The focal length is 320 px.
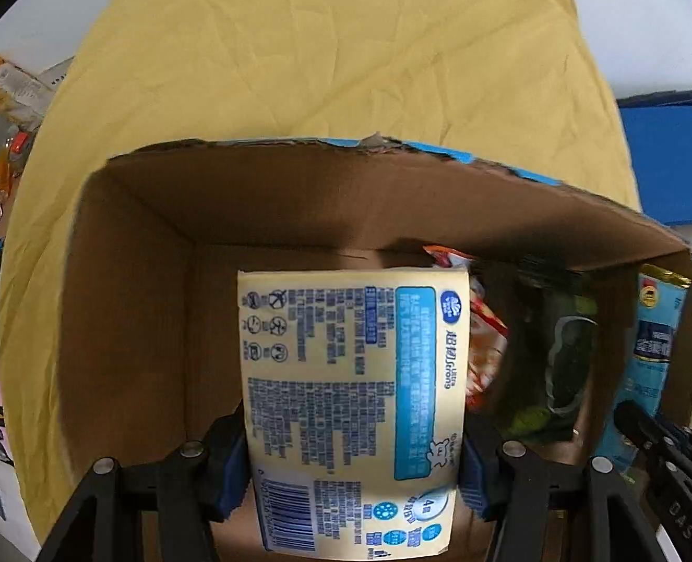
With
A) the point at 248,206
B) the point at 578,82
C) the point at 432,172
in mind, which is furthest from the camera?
the point at 578,82

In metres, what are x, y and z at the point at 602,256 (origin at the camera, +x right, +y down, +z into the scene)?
(0.174, -0.019, 0.167)

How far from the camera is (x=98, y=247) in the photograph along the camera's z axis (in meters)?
0.095

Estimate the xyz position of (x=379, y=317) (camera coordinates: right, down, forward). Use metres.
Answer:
(0.008, 0.009, 0.077)

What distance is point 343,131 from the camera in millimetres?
203

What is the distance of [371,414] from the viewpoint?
75 mm

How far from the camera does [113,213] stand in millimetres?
101

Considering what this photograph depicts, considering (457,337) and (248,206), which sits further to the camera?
(248,206)

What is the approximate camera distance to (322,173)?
0.365 ft

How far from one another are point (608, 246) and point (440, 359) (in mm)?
164

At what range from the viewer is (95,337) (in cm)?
9.4

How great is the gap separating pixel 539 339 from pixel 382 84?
209 millimetres

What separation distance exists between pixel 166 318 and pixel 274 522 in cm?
12.1

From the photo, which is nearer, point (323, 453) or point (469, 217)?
point (323, 453)

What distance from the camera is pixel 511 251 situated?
17.8 centimetres

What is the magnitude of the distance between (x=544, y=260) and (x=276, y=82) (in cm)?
22.1

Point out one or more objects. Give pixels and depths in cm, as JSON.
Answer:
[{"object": "yellow tissue pack", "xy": [348, 406], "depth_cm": 7.5}, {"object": "cardboard box", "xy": [129, 281], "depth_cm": 11.8}]

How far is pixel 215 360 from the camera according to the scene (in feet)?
0.579
